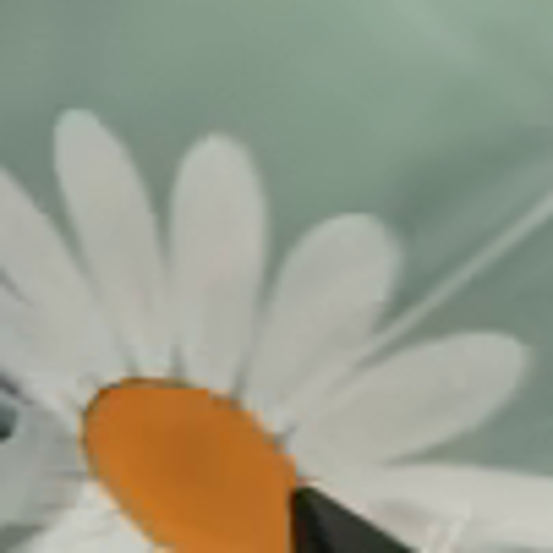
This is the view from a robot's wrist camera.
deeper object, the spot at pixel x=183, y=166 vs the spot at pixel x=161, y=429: The spot at pixel x=161, y=429
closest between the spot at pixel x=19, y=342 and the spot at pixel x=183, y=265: The spot at pixel x=183, y=265
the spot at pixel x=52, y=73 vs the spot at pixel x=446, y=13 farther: The spot at pixel x=52, y=73
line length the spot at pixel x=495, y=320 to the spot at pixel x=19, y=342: 7.9cm
